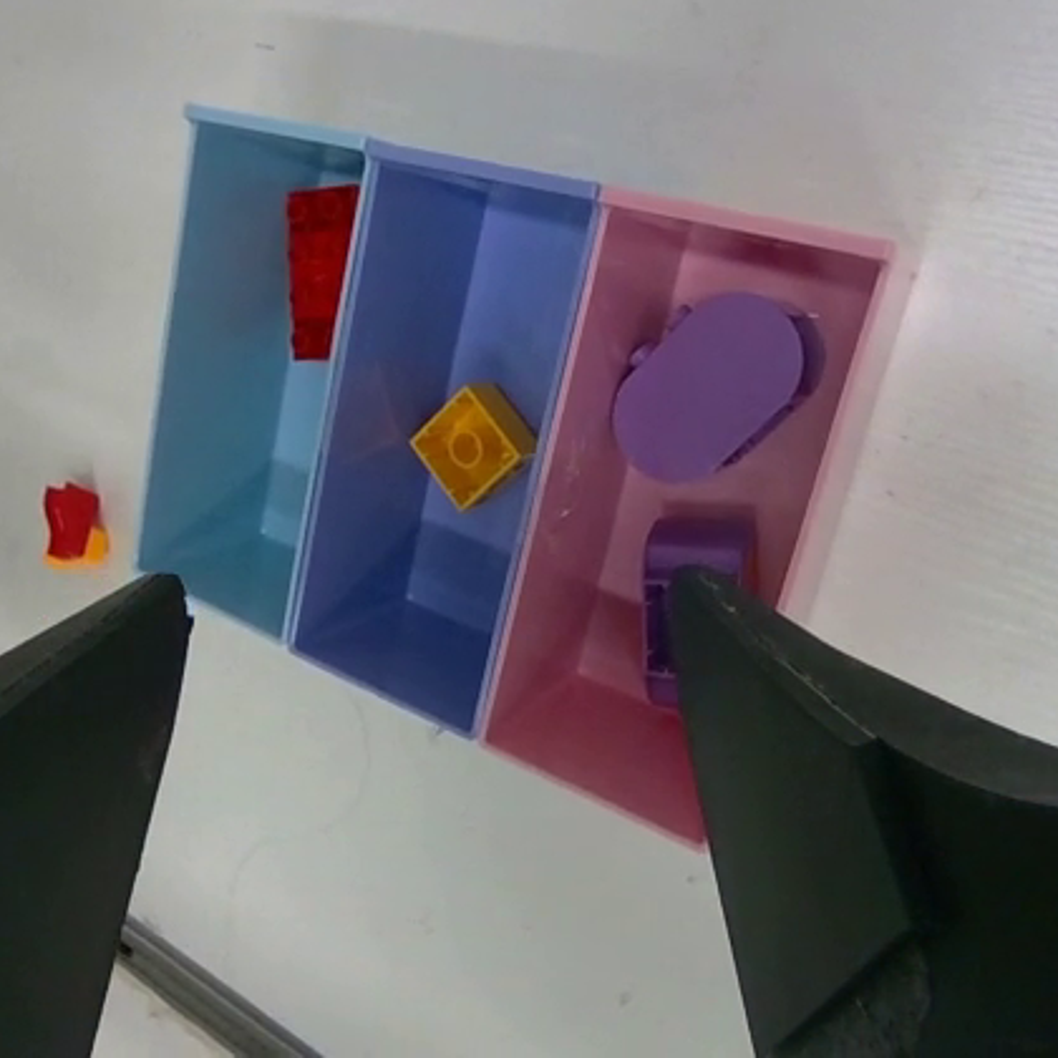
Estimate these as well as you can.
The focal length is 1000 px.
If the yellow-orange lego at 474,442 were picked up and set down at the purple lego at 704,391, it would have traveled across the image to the right.
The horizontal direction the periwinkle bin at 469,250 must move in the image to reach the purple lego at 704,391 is right.
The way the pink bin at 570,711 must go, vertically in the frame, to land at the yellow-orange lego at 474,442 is up.
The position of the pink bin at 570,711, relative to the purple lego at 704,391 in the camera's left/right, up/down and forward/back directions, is 3 centimetres to the left, 10 centimetres down and 4 centimetres forward.
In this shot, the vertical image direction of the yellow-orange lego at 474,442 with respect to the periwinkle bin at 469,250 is down.
